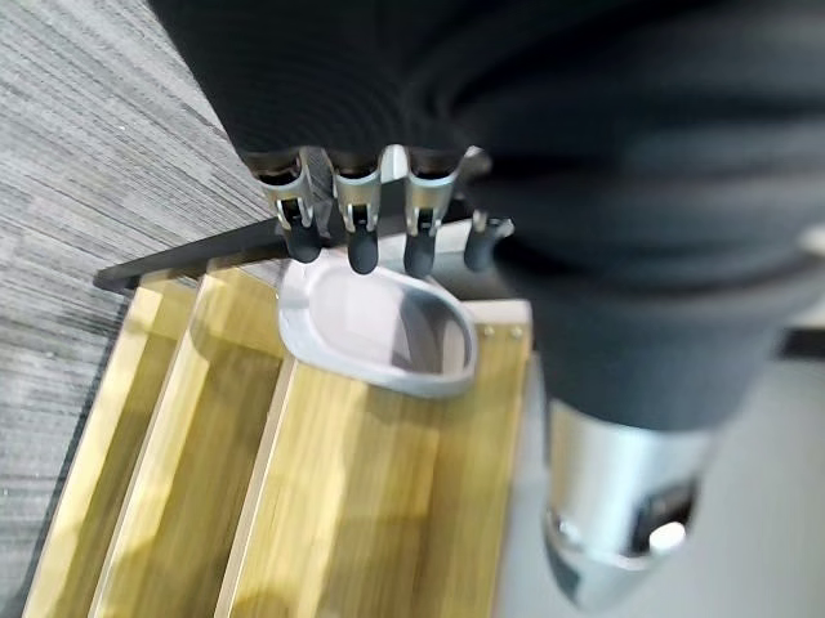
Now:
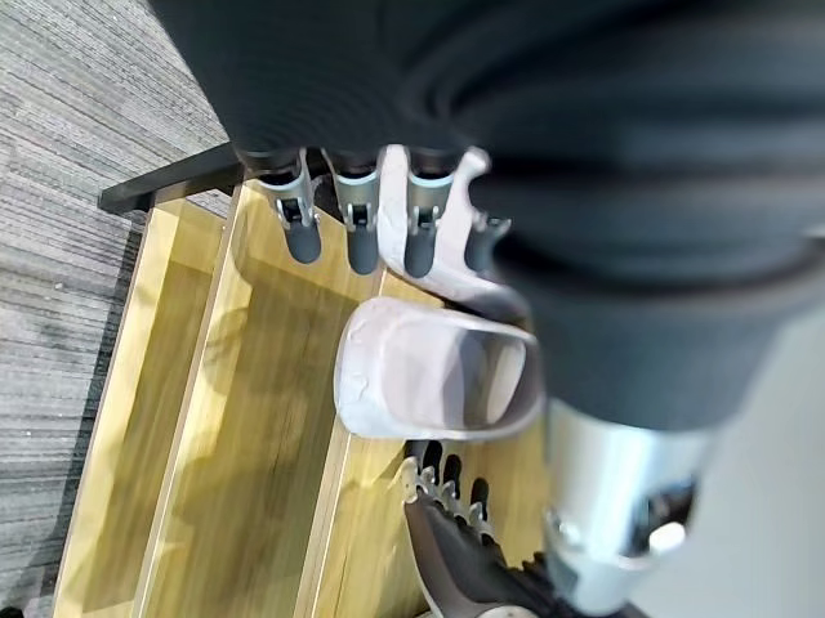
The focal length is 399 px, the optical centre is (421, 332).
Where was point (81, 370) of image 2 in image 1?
[62, 431]
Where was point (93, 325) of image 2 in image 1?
[77, 389]
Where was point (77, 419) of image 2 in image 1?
[53, 479]
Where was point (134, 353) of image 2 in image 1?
[108, 418]
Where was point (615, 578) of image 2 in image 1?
on the gripper
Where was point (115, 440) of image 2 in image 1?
[82, 502]
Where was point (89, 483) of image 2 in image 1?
[54, 543]
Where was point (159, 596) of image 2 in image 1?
out of view
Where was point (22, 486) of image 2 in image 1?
out of view
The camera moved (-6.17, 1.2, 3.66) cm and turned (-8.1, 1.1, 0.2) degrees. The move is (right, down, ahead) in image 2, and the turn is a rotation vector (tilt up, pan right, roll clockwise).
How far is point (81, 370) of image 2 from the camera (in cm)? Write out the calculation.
Same point in image 1: (62, 431)
Lens distortion: small
With the camera's turn undone = (62, 431) rotated by (8.1, -1.1, -0.2) degrees = (57, 375)
Disparity in x = 57 - 81 = -24 px
Pixels from centre = 57 - 421 = -364 px
Depth = (focal length · move right - pixels from centre · move ahead) / disparity = (399 · (-6.17) - (-364) · 3.66) / (-24) = (-2461.83 - (-1332.24)) / (-24) = -1129.59 / (-24) = 47.1 cm
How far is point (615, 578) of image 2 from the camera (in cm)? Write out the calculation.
Same point in image 1: it moves with the camera, so can't triangulate
Estimated depth ≈ 10.2 cm
